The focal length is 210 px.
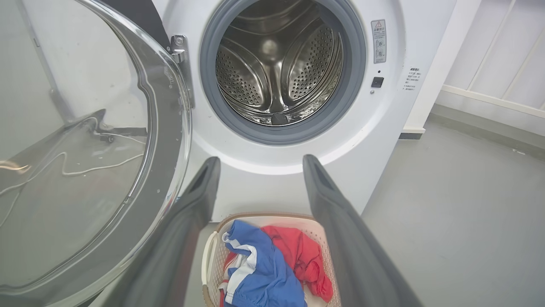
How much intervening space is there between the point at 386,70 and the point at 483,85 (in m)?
1.591

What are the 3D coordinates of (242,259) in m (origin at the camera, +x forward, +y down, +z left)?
(0.525, 0.285, 0.071)

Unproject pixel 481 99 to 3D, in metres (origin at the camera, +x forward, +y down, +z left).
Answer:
(1.430, -0.340, -1.504)

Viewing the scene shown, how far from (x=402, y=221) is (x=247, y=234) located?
58.2 centimetres

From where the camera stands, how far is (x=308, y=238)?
1.716ft

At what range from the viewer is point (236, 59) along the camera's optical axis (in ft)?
2.505

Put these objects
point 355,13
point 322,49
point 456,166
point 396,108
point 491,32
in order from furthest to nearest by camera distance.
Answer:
point 491,32, point 456,166, point 322,49, point 396,108, point 355,13

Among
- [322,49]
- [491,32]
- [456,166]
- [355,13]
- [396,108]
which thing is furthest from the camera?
[491,32]

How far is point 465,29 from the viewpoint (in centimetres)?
95.2

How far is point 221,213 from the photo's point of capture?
0.627 metres

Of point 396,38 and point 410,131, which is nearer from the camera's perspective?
point 396,38

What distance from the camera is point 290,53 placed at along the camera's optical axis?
759 mm

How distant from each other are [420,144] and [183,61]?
1342 mm

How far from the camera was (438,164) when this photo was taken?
1.051 m

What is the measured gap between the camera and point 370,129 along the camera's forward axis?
503mm

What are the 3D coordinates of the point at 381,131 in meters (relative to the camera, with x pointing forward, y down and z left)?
(0.505, -0.037, -0.266)

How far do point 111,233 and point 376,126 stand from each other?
544 millimetres

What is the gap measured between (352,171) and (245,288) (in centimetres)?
38.6

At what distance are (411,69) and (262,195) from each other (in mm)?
464

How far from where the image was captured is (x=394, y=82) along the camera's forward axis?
0.449 meters

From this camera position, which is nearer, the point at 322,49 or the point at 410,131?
the point at 322,49

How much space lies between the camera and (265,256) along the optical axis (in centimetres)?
50.0

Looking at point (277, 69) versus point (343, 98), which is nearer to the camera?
point (343, 98)
